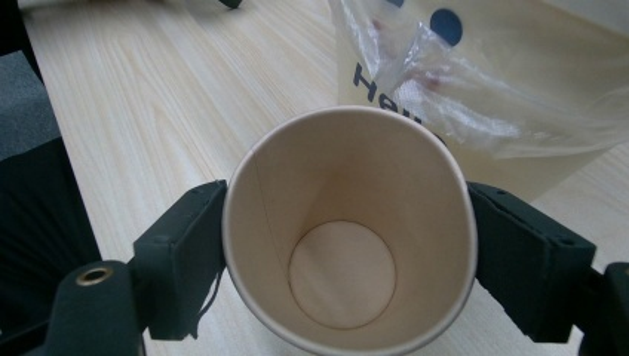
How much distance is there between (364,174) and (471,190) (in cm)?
4.4

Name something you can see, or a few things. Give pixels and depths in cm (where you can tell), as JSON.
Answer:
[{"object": "paper cup", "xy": [349, 229], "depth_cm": 16.3}, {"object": "crinkled clear plastic liner", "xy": [482, 95]}]

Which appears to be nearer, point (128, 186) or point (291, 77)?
point (128, 186)

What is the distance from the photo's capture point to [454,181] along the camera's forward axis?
3.48 inches

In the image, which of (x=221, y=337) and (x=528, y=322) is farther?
(x=221, y=337)

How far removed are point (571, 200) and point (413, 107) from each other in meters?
0.15

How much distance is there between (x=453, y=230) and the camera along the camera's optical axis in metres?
0.09

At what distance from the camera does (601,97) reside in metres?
0.09

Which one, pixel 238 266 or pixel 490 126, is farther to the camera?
pixel 490 126

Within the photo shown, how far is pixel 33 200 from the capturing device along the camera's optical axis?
11.38 inches

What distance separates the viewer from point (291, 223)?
141 millimetres

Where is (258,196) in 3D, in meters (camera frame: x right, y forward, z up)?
(-0.017, 0.101, -0.006)

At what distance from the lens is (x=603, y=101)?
0.292 ft

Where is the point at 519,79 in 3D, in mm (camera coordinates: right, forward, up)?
(65, 101, 31)

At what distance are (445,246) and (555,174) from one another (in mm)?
76

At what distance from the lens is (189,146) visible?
22.7cm

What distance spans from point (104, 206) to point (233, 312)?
0.366ft

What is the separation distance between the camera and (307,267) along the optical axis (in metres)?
0.15
